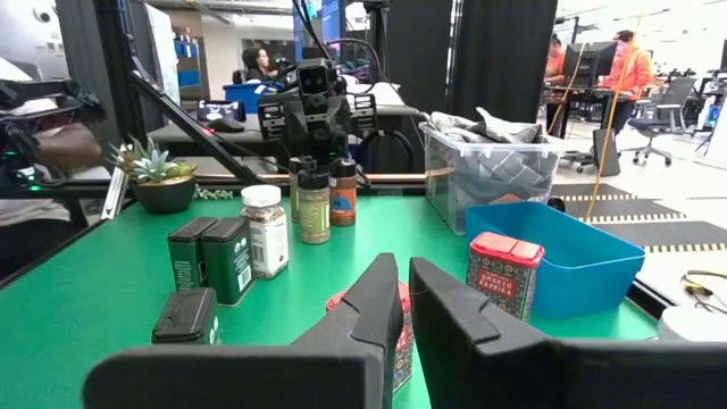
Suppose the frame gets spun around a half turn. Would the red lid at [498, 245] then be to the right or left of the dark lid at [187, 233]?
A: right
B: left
B
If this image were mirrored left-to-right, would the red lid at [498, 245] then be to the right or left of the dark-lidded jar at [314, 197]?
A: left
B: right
A
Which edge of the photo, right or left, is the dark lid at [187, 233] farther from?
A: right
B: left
A
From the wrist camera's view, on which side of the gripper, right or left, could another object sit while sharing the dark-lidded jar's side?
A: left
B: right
A
